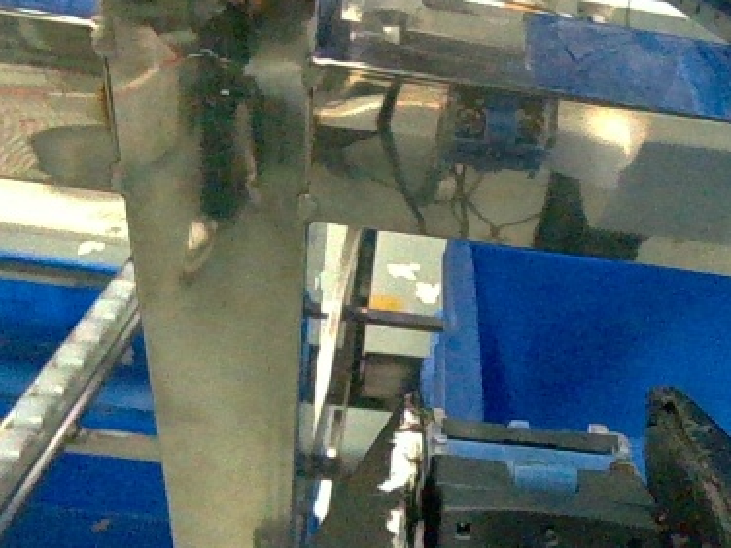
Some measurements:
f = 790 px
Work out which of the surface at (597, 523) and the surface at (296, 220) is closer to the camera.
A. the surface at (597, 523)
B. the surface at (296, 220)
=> A
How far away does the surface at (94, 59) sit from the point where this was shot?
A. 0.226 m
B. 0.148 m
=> B
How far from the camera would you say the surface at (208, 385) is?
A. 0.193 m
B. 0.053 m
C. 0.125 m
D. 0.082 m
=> A
